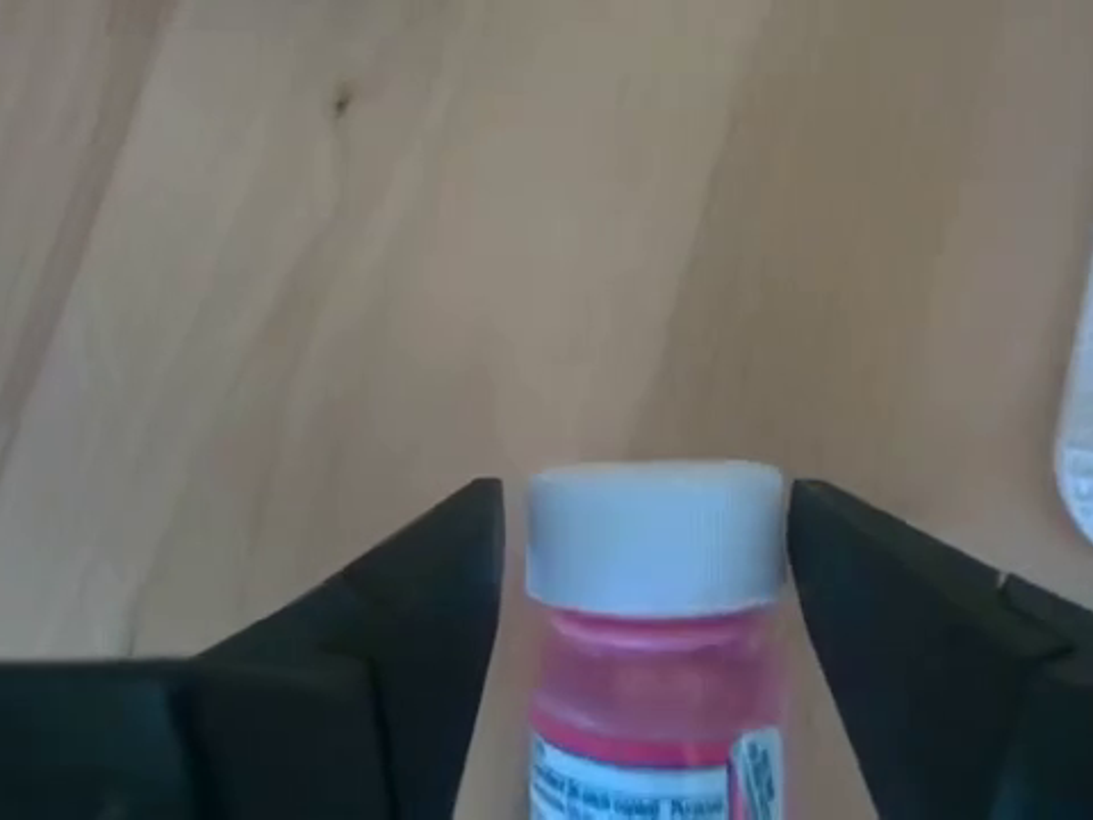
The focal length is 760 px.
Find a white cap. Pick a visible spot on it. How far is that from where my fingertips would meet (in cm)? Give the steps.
Where the fingertips would meet: at (654, 540), depth ≈ 10.9 cm
White cap: at (656, 597), depth ≈ 9.5 cm
Ahead = object depth − fingertip depth = 9.5 − 10.9 = -1.4 cm
Right of the fingertips ≈ -0.1 cm
Down from the fingertips ≈ 0.5 cm
Total distance = √(ahead² + right² + down²) = √((-1.4)² + (-0.1)² + 0.5²) = 1.5 cm
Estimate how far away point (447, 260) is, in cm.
12.1
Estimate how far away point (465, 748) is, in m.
0.093
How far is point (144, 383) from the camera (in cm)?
11.2
